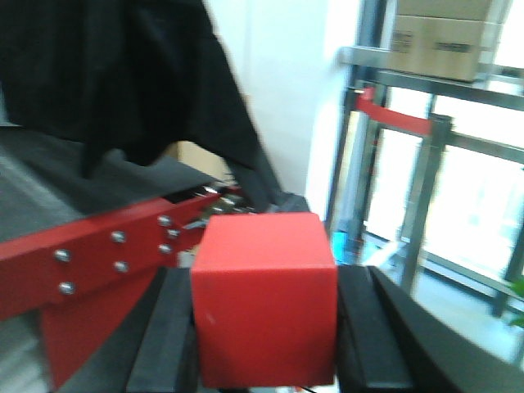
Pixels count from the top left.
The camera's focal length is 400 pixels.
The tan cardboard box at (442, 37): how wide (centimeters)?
roughly 14.2 centimeters
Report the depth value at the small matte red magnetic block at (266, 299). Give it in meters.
roughly 0.089 meters
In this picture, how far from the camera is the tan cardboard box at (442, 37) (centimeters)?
roughly 104.4 centimeters
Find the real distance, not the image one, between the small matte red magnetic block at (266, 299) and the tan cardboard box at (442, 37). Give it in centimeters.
roughly 113.0 centimeters
